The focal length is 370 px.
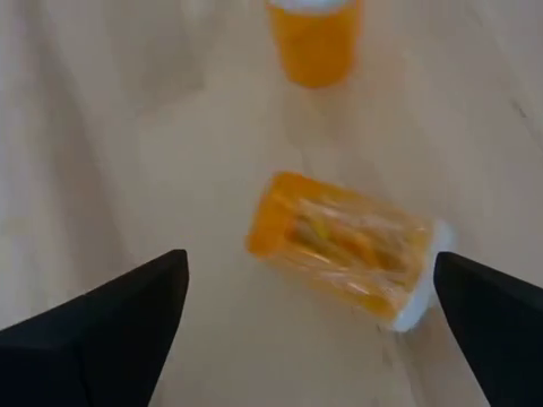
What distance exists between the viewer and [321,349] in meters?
0.16

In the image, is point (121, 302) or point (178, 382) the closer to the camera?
point (121, 302)

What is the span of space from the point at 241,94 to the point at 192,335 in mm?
118

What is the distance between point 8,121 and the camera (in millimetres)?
204

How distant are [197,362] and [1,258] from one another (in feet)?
0.38

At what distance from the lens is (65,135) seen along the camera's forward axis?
197mm

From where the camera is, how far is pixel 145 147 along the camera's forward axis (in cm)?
18.9

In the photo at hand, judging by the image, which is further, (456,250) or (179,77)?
(179,77)

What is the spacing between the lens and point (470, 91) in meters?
0.17

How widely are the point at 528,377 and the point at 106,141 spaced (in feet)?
0.64

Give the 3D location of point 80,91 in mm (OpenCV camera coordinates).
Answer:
(-102, -60, 200)

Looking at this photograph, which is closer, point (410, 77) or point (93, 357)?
point (93, 357)

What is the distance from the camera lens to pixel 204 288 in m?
0.17

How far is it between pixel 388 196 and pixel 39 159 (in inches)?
7.07

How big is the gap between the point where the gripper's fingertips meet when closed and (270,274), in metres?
0.06

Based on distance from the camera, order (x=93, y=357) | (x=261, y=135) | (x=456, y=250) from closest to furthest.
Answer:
1. (x=93, y=357)
2. (x=456, y=250)
3. (x=261, y=135)

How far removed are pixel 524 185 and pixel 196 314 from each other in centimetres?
15.9

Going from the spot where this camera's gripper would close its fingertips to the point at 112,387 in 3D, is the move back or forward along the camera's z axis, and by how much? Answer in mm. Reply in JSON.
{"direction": "back", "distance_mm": 41}

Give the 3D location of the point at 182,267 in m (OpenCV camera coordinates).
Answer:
(-0.024, 0.018, 0.102)

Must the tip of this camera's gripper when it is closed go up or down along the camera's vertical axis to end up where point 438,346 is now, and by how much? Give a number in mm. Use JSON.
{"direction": "down", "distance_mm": 41}

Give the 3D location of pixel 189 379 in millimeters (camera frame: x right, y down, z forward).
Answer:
(-37, 79, 165)

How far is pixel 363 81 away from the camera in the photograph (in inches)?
6.97

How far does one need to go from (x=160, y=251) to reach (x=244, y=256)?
42 millimetres

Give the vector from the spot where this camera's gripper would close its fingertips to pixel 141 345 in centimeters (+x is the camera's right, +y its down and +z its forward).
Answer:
(-4.2, 1.0, -3.1)

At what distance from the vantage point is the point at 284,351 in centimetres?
16.1

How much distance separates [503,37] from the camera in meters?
0.17

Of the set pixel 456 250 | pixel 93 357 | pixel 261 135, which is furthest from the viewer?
pixel 261 135
